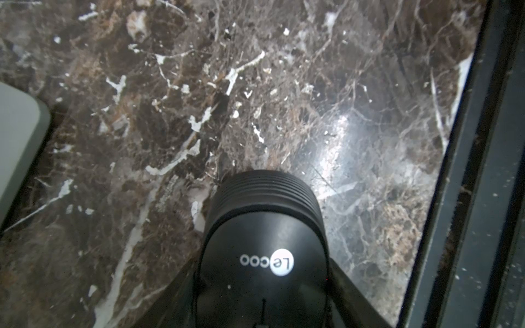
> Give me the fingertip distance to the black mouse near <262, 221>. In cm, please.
3.8 cm.
